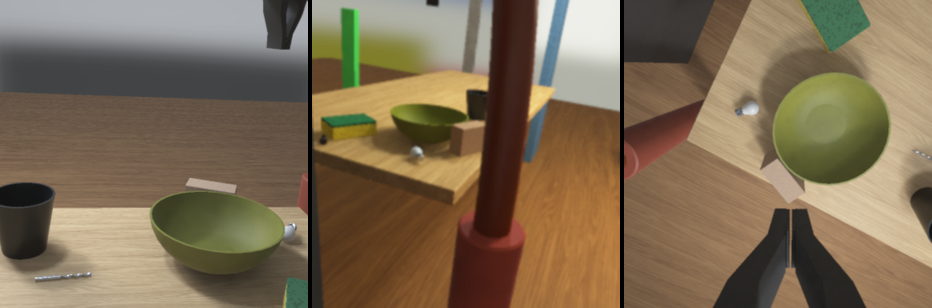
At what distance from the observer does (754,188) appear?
1180 mm

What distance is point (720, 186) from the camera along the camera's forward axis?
3.893 feet

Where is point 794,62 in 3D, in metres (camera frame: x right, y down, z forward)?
(0.027, -0.154, 0.352)

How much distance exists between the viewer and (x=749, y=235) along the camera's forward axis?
1.301 meters

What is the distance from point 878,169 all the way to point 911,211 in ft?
0.406

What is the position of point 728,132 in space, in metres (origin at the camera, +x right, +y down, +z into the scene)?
(-0.092, -0.041, 0.408)

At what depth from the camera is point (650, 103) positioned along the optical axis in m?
1.038

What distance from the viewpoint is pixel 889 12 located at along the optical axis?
31.3cm

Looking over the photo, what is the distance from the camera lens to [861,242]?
4.167 ft

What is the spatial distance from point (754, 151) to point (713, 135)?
80mm

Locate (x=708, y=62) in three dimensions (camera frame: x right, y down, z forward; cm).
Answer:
(-30.7, -40.9, 94.8)

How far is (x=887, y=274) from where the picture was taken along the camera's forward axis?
1350mm

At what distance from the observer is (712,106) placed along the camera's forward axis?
39.1 centimetres

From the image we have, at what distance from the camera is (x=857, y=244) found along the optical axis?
4.194ft
